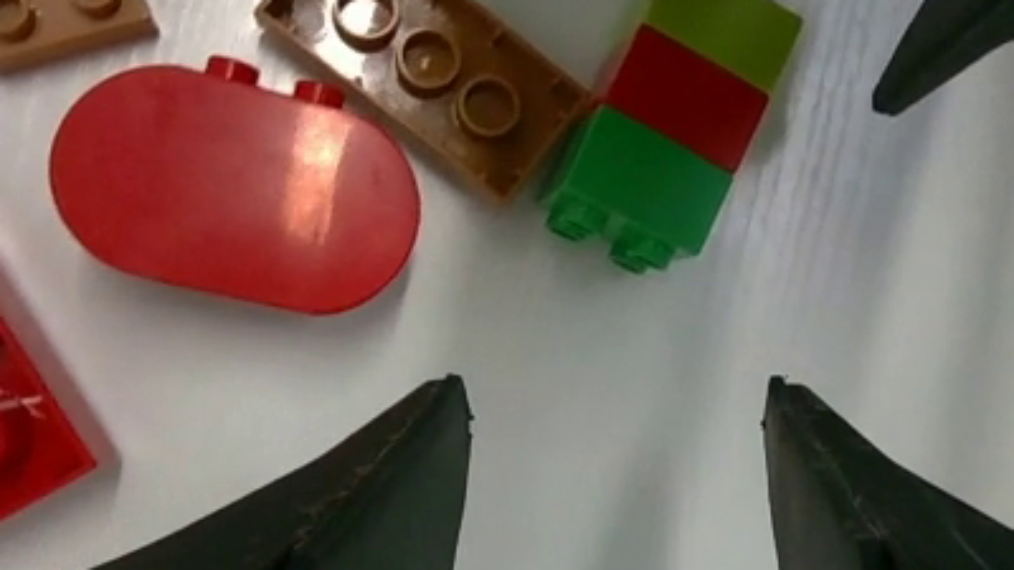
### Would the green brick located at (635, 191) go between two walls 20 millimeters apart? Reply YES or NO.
NO.

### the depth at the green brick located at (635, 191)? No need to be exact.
That's 0.20 meters.

